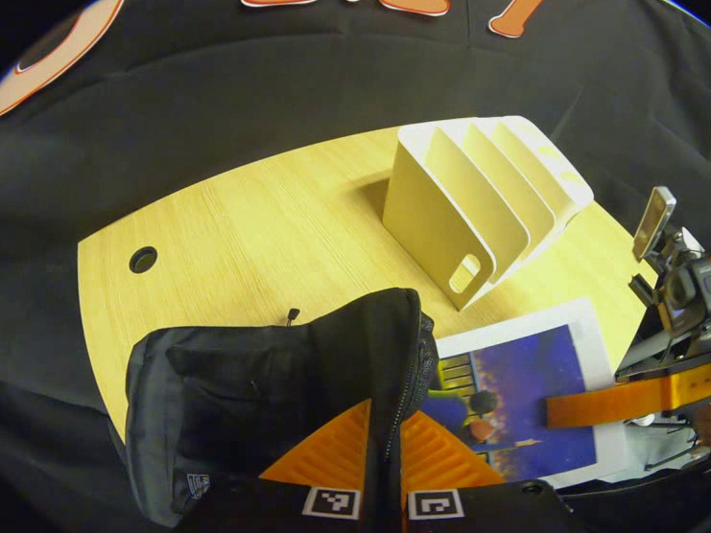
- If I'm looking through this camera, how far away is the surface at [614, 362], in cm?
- Its depth is about 40.4 centimetres.
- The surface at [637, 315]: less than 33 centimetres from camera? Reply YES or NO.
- NO
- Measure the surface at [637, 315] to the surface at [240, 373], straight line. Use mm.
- The distance is about 793 millimetres.
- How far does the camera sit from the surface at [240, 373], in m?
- It's about 0.300 metres away.
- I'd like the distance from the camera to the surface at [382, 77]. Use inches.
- Roughly 21.3 inches from the viewpoint.
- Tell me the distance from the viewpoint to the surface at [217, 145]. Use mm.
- The surface at [217, 145] sits about 510 millimetres away.
